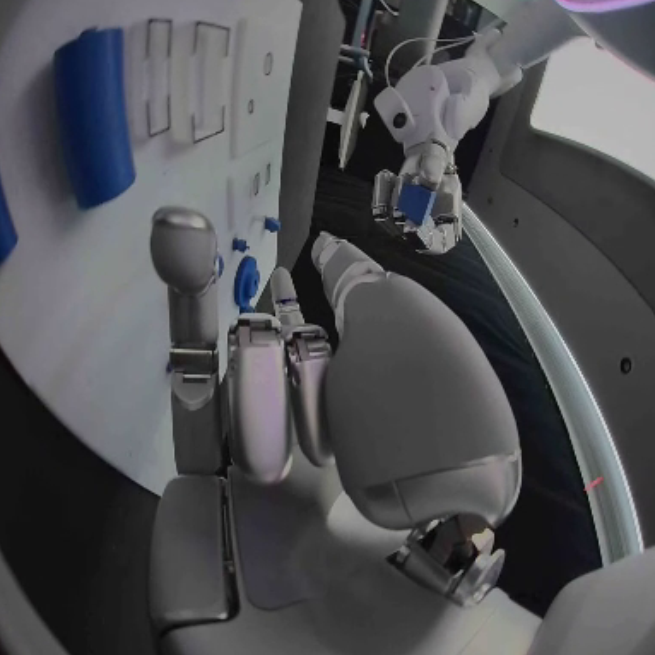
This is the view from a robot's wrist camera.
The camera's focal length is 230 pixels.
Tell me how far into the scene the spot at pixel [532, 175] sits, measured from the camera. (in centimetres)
about 124.7 cm
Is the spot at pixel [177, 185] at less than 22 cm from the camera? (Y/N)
Y
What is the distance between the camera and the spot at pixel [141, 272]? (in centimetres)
about 11.7 cm
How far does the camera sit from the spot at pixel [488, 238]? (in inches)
about 72.8 in
